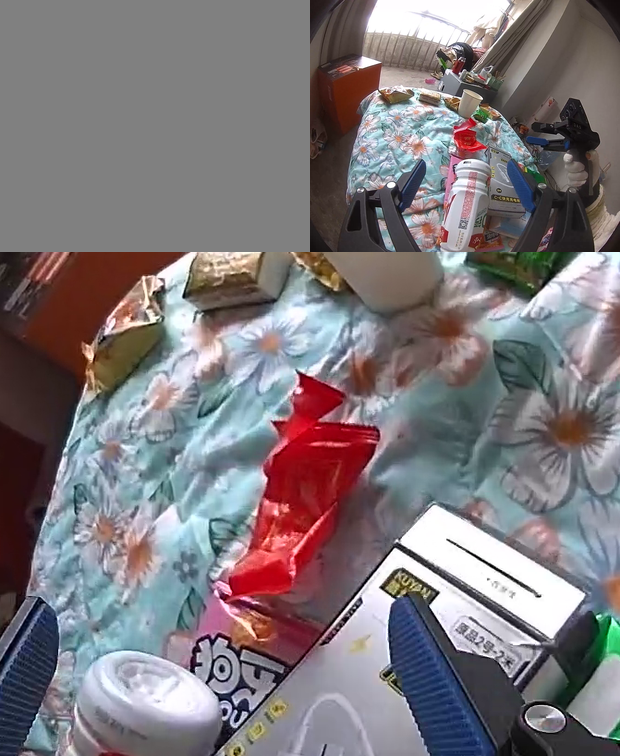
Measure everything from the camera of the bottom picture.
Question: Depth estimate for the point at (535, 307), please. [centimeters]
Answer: Its depth is about 24.5 centimeters.

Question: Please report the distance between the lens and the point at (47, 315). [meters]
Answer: It's roughly 0.815 meters from the lens.

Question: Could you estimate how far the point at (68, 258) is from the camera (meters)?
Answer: 0.829 meters or so.

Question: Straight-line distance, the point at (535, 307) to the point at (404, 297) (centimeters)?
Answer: They're about 7.5 centimeters apart.

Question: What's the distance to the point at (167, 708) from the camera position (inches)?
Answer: It's 8.5 inches away.

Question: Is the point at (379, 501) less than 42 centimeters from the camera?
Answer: Yep

